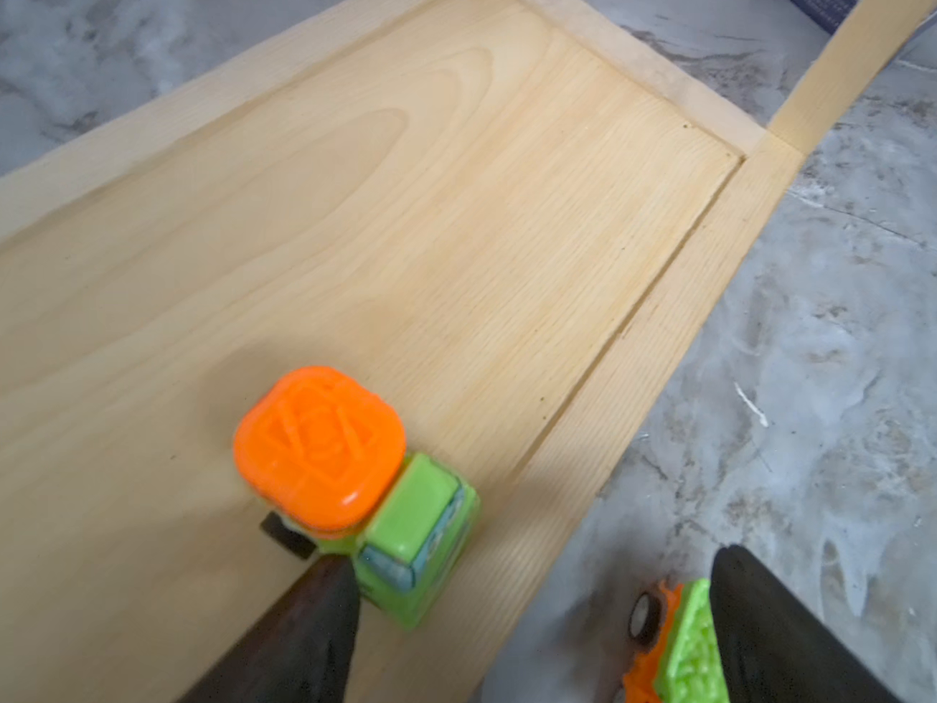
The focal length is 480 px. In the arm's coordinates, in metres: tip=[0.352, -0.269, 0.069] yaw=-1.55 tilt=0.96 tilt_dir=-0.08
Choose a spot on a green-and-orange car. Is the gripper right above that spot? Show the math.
Green-and-orange car: at (673, 649)
Spot straight below the gripper: (515, 573)
Offset right in the picture ≈ 0.040 m
Offset up in the picture ≈ -0.016 m
Picture right, in the arm's axes = (cos(yaw), sin(yaw)) = (cos(-1.55), sin(-1.55)) = (0.021, -1.000)
Picture up, in the arm's axes = (-sin(yaw), cos(yaw)) = (1.000, 0.021)
Move = offset right × picture right + offset up × picture up = 0.040 × (0.021, -1.000) + (-0.016) × (1.000, 0.021) = (-0.015, -0.040) m
New position = tip + move = (0.352, -0.269) + (-0.015, -0.040) = (0.337, -0.309) m
Length of the move = √((-0.015)² + (-0.040)²) = 0.043 m
Lined up (within 0.02 m)? 0.043 ≥ 0.02, so no
